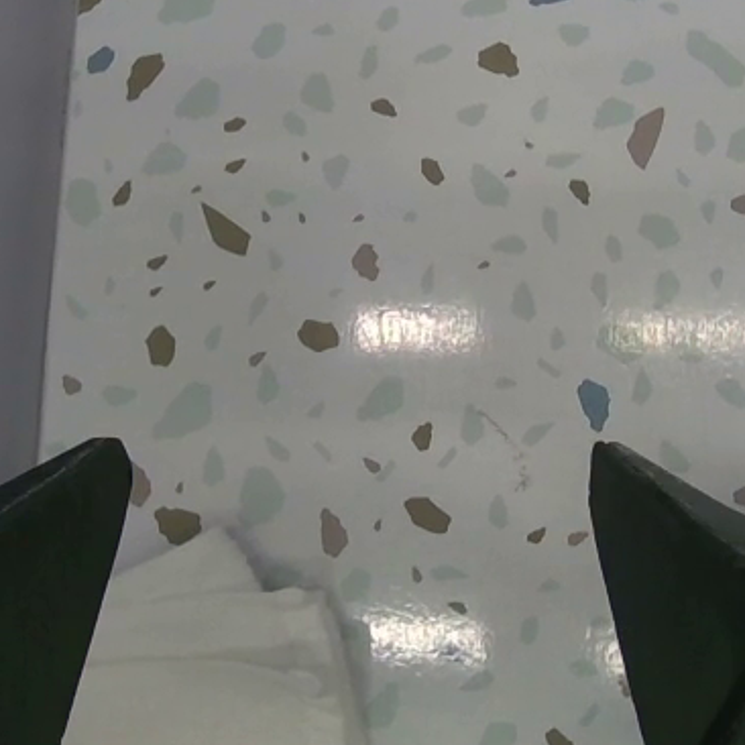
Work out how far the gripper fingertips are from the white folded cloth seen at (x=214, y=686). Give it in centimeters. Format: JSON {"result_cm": 21.9}
